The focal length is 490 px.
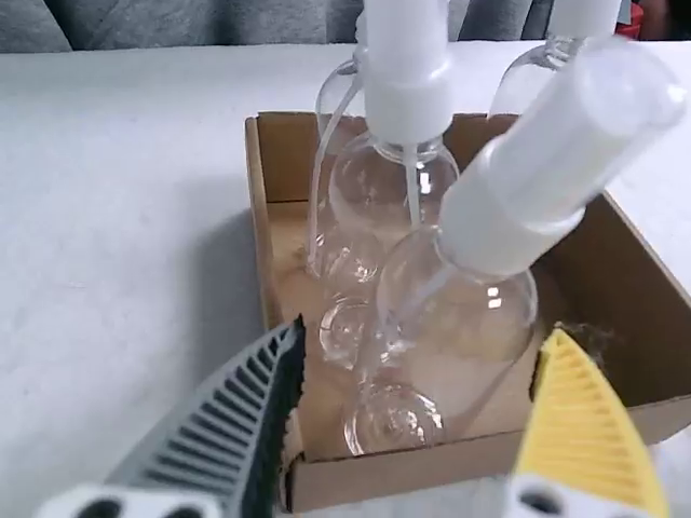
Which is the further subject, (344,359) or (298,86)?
(298,86)

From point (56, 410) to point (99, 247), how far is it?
0.088 m

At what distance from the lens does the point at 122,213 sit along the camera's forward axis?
26.3 cm

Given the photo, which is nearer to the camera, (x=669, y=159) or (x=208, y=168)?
(x=208, y=168)

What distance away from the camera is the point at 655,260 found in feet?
0.649

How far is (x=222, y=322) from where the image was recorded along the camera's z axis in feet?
0.721

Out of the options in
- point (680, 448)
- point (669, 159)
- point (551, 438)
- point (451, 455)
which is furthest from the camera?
point (669, 159)

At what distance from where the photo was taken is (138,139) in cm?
31.2

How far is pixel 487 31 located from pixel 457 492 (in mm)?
403

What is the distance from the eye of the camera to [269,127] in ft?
0.780

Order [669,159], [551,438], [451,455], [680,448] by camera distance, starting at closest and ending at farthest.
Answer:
[551,438] < [451,455] < [680,448] < [669,159]

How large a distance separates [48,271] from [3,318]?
0.030m

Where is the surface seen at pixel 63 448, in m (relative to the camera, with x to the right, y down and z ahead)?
(-0.100, 0.067, 0.173)

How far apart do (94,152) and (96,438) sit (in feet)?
0.617

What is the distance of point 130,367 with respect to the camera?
198 millimetres

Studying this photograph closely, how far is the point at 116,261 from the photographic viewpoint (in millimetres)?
237

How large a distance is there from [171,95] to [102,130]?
6.2cm

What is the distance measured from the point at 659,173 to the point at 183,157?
33.8 centimetres

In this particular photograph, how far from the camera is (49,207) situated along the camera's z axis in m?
0.258

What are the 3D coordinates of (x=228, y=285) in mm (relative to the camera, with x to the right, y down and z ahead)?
(-57, 12, 235)

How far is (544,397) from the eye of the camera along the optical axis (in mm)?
104

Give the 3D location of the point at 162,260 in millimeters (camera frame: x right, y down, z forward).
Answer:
(-91, 0, 242)

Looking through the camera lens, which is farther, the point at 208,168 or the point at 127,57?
the point at 127,57
